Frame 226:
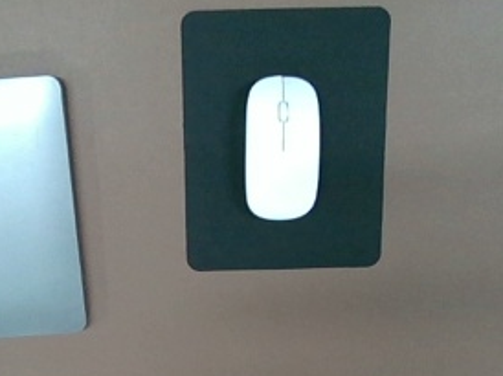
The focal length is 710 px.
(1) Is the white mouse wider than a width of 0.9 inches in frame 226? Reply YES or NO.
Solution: YES
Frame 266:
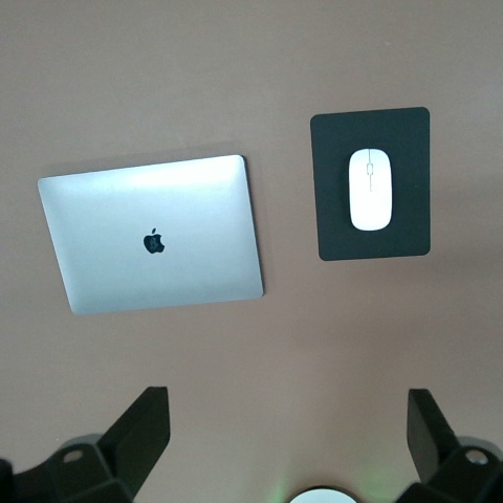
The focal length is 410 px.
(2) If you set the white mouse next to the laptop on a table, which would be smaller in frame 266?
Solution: white mouse
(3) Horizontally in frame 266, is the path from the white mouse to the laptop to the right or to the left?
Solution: left
